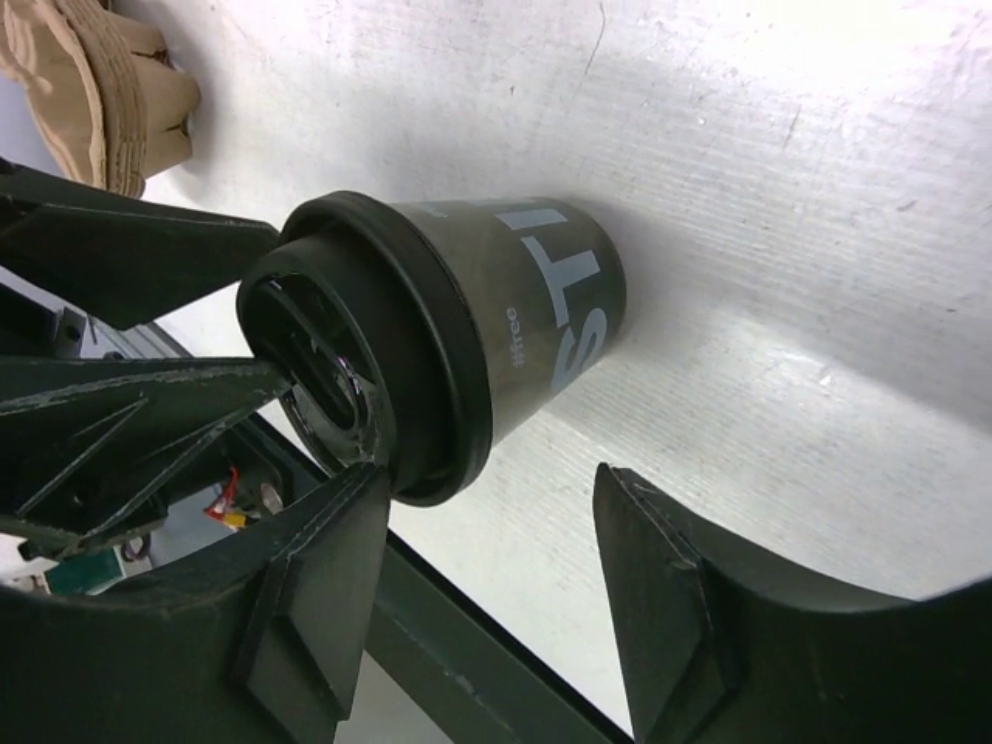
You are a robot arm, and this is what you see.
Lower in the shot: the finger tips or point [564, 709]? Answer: In the shot, point [564, 709] appears lower than the finger tips.
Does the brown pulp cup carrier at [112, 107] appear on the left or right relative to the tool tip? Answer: Should be left.
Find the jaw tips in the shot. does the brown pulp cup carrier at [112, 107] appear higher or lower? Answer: The brown pulp cup carrier at [112, 107] is higher in the shot.
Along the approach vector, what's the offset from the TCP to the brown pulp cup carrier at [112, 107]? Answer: 22.9 cm forward.
